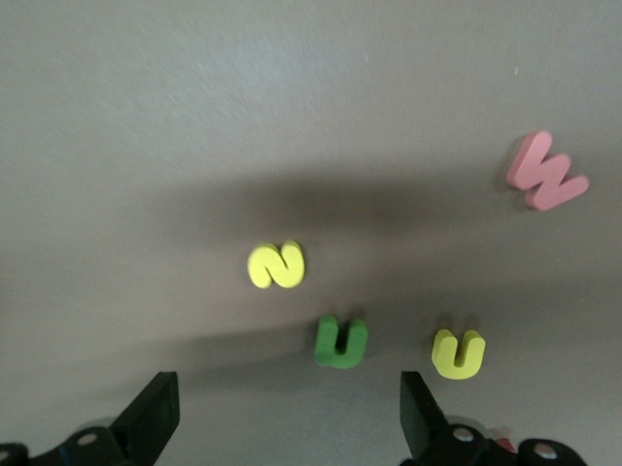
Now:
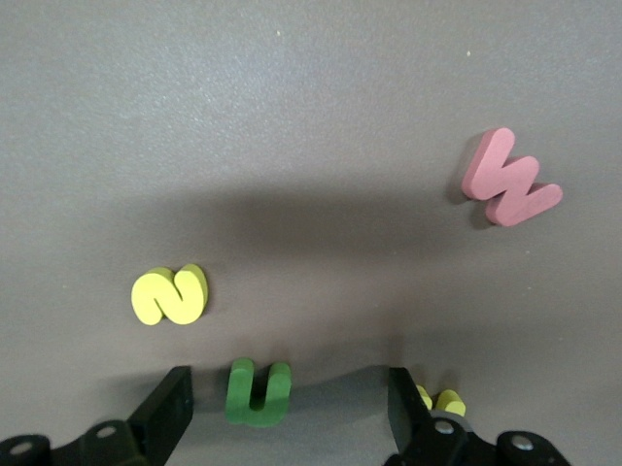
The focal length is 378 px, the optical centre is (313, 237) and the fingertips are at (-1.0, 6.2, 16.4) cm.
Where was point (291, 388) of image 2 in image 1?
[368, 338]
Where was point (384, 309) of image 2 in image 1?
[441, 275]
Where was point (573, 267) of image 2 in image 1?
[595, 243]
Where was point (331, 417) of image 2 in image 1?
[396, 362]
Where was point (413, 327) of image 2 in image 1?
[463, 289]
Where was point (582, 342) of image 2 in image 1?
[600, 303]
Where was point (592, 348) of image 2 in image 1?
[608, 308]
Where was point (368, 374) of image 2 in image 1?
[427, 326]
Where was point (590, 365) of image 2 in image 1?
[605, 322]
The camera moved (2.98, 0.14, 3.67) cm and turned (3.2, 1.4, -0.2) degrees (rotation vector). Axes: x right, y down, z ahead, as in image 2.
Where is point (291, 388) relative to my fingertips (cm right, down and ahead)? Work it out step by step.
Match in image 1: (368, 338)
Lens distortion: small
With the camera's turn undone = (368, 338) rotated by (-3.2, -1.4, 0.2) degrees = (359, 361)
Disparity in x = 359 - 291 = 68 px
Pixels from centre = 359 - 313 = 46 px
Depth = (focal length · move right - pixels from centre · move ahead) / disparity = (378 · 2.98 - 46 · 3.67) / 68 = (1126.44 - 168.82) / 68 = 957.62 / 68 = 14.1 cm
Right of the camera = (x - centre x) · depth / focal length = (291 - 313) · 14.1 / 378 = -0.8 cm
Down from the camera = (y - centre y) · depth / focal length = (388 - 237) · 14.1 / 378 = 5.6 cm
Offset = (right, down, depth) - fingertips = (-0.8, 5.6, 14.1) - (-1.0, 6.2, 16.4) = (0.2, -0.6, -2.3) cm
Between the fingers? yes
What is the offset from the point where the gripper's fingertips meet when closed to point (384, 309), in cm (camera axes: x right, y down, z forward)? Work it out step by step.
Match in image 1: (441, 275)
Lens distortion: small
With the camera's turn undone = (441, 275) rotated by (-3.2, -1.4, 0.2) degrees = (431, 297)
Disparity in x = 431 - 384 = 47 px
Pixels from centre = 431 - 313 = 118 px
Depth = (focal length · move right - pixels from centre · move ahead) / disparity = (378 · 2.98 - 118 · 3.67) / 47 = (1126.44 - 433.06) / 47 = 693.38 / 47 = 14.8 cm
Right of the camera = (x - centre x) · depth / focal length = (384 - 313) · 14.8 / 378 = 2.8 cm
Down from the camera = (y - centre y) · depth / focal length = (309 - 237) · 14.8 / 378 = 2.8 cm
Offset = (right, down, depth) - fingertips = (2.8, 2.8, 14.8) - (-1.0, 6.2, 16.4) = (3.8, -3.4, -1.6) cm
Between the fingers? no
